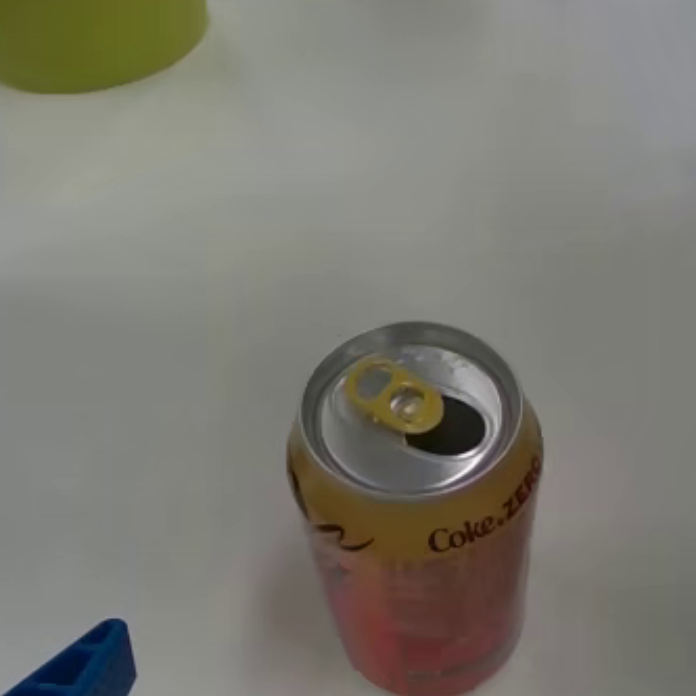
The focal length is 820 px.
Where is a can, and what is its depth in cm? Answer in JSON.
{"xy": [414, 483], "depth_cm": 18.9}
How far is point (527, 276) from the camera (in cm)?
40.9
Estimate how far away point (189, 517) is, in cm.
32.7
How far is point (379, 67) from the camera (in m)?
0.540
